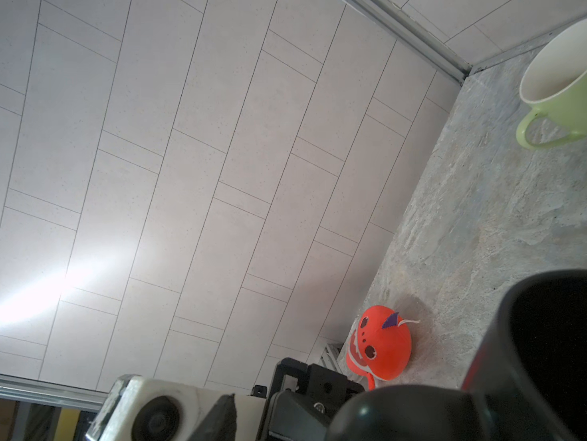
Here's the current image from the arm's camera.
If the gripper moved right, as seen from its wrist camera, would that carry it toward the mug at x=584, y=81?
yes
Judging by the camera image, is 'the gripper is not to the left of the mug' false or true?
false
